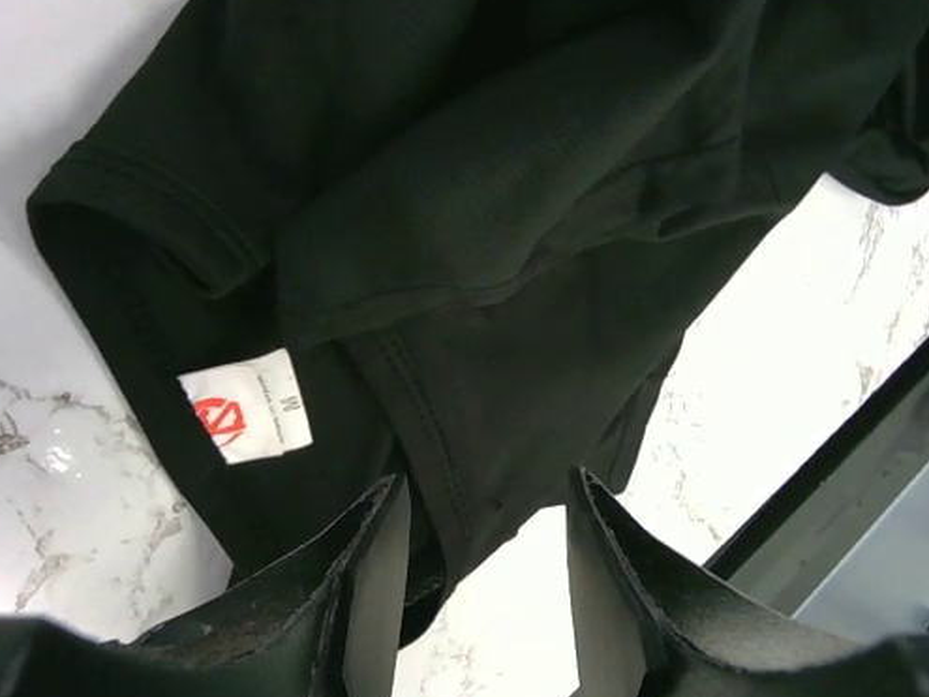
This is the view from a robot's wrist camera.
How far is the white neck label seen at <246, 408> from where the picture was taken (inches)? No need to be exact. 7
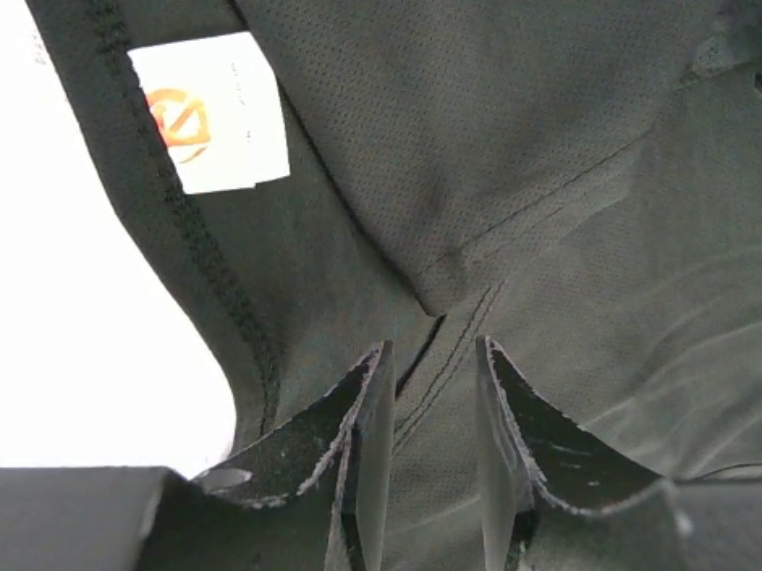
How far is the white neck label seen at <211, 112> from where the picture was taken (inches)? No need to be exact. 5
